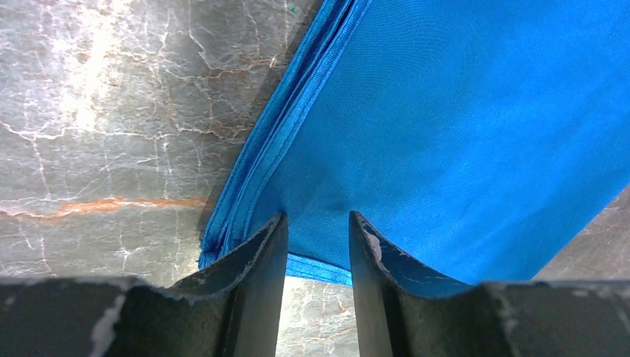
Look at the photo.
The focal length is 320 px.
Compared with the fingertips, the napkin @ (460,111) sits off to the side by 7 centimeters to the right.
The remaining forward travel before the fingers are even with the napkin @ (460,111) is 4 centimeters.
